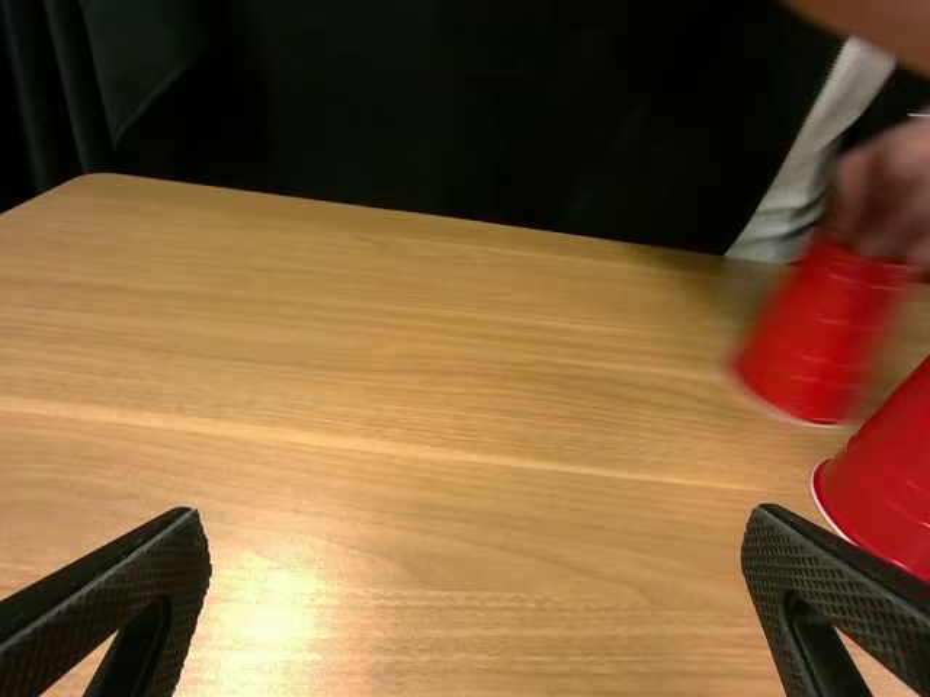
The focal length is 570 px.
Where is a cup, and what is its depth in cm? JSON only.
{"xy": [805, 362], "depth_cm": 36.5}
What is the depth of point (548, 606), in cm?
24.4
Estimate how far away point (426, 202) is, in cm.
63.3
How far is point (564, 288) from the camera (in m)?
0.498
